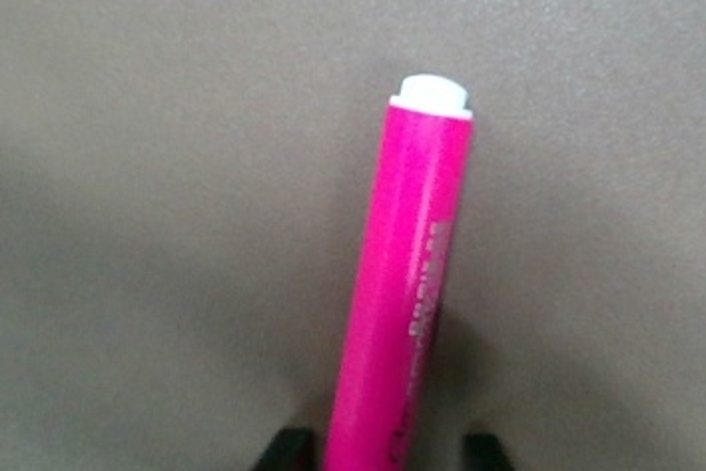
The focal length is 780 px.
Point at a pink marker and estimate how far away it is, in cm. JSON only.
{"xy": [391, 336], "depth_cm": 13.5}
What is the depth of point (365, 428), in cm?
13.8
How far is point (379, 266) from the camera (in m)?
0.134
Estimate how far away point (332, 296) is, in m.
0.149
